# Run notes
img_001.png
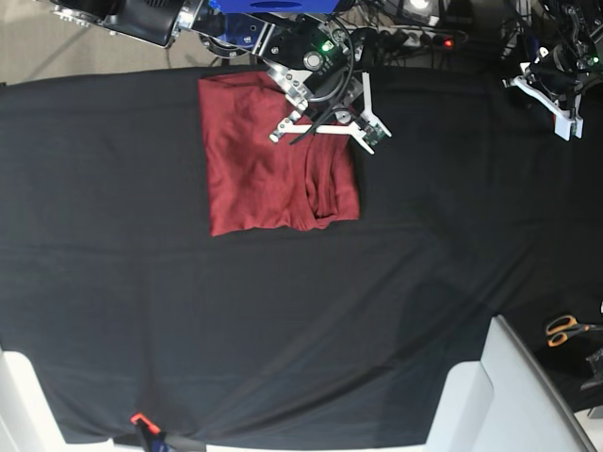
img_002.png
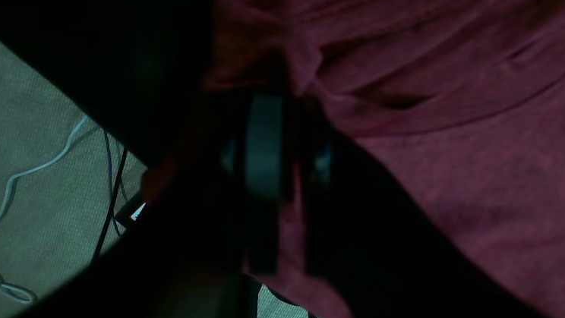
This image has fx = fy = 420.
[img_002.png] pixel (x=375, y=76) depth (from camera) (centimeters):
13.2
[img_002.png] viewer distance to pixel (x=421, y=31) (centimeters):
12.7
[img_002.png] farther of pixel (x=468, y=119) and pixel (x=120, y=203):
pixel (x=120, y=203)
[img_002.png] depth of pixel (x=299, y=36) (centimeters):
12.4
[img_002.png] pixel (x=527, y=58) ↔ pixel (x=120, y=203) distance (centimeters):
99.1
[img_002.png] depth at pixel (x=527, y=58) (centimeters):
13.5
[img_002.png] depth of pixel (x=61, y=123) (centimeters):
92.6
